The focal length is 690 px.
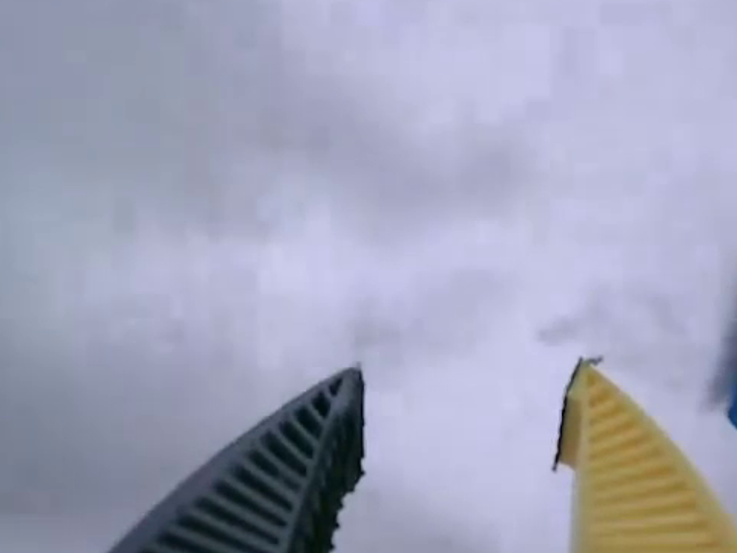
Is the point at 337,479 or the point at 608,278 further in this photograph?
the point at 608,278

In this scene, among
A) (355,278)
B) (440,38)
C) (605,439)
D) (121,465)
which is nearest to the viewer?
(605,439)

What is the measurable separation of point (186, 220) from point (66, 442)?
0.241 ft

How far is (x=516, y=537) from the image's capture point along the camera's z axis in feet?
0.633

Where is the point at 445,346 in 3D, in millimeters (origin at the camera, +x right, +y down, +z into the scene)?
(19, 17, 168)

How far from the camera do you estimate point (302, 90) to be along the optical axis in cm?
14.4

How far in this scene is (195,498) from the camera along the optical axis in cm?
9.4

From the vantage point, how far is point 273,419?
4.33 inches

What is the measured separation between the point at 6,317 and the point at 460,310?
0.109m

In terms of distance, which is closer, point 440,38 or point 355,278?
point 440,38

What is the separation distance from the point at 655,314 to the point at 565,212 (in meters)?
0.035

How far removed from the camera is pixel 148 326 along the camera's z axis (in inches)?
6.67

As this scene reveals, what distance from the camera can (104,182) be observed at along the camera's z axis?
15.4 cm

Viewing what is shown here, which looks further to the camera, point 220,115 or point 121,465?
point 121,465

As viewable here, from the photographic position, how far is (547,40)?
137 millimetres

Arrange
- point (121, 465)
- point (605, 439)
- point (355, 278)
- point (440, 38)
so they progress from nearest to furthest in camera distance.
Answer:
point (605, 439) < point (440, 38) < point (355, 278) < point (121, 465)

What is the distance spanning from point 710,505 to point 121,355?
0.444 feet

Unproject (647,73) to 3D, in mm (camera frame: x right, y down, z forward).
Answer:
(57, -41, 138)

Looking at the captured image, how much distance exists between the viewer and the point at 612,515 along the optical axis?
0.300 ft

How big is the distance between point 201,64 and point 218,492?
0.289ft

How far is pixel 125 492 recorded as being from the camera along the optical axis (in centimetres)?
19.2

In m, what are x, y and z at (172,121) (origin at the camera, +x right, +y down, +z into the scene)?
(-0.041, -0.033, 0.148)

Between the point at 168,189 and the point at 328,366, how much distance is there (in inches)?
2.22
